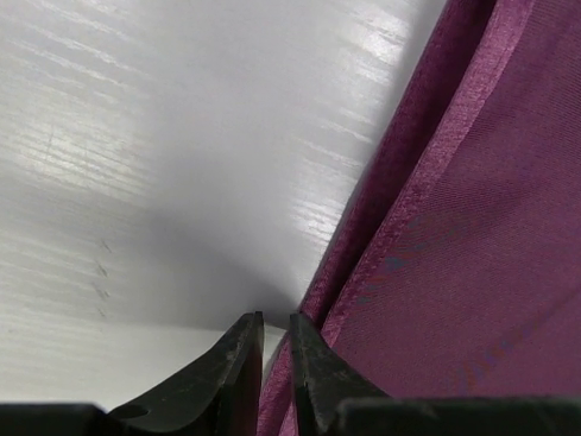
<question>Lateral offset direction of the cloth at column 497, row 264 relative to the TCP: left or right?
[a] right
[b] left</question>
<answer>[a]</answer>
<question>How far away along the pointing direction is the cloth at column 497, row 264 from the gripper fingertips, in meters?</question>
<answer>0.018 metres</answer>
